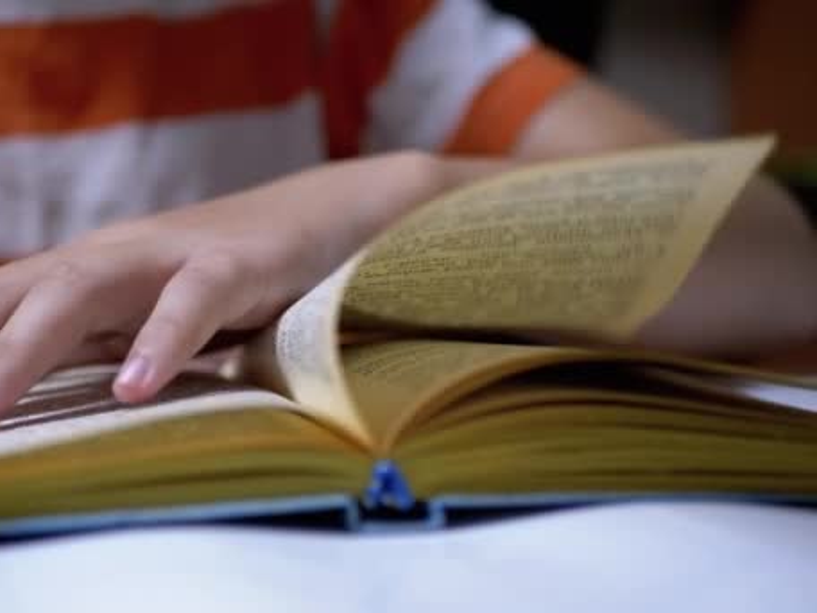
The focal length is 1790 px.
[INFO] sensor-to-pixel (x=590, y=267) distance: 46.2 cm
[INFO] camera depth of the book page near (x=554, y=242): 45.6 cm
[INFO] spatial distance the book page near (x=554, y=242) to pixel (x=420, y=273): 3.7 cm
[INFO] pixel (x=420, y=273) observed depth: 44.6 cm
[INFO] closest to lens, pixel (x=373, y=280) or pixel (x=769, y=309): pixel (x=373, y=280)
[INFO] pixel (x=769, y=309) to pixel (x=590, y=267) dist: 14.1 cm
